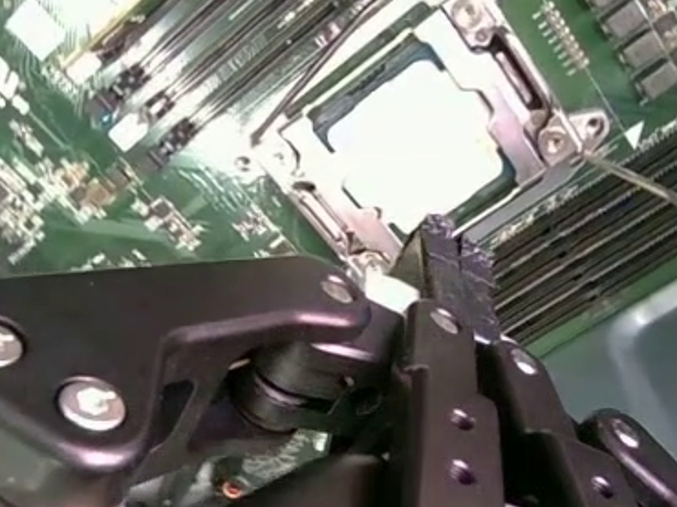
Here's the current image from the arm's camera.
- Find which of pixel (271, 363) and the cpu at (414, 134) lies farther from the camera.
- The cpu at (414, 134)
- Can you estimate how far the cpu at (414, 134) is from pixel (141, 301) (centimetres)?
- 14.4 centimetres
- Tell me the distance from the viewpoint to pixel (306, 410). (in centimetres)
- 10.7 centimetres
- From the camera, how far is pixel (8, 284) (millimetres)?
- 81 millimetres
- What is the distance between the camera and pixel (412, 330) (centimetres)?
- 11.1 centimetres
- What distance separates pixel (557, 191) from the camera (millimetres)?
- 230 millimetres
